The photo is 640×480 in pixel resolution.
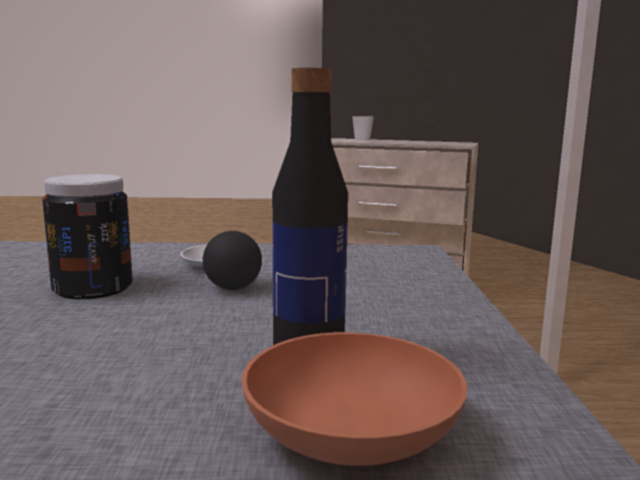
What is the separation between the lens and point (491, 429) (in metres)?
0.37

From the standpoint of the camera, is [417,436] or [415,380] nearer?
[417,436]

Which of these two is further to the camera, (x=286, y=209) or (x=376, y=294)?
(x=376, y=294)

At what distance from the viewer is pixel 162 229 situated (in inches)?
149.76

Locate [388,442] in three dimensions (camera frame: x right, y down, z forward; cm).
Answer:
(3.6, 10.5, 29.7)

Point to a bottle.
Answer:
(309, 218)

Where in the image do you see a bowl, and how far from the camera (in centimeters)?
[354,396], 40.6 centimeters

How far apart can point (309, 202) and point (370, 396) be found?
146mm

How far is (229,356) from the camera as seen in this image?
1.565 ft

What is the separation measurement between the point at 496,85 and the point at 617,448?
11.409 feet

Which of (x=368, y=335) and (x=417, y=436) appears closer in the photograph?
(x=417, y=436)

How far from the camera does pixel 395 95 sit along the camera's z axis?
448.7cm

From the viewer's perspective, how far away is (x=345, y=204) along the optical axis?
441mm

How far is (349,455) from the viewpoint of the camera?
301mm

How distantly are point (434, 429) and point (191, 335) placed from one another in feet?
0.91

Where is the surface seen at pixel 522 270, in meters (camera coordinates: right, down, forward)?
(1.046, 0.158, 2.959)

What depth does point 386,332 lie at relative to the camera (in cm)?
53.2

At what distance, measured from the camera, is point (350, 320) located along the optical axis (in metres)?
0.56

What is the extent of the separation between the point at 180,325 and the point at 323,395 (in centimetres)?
19.4
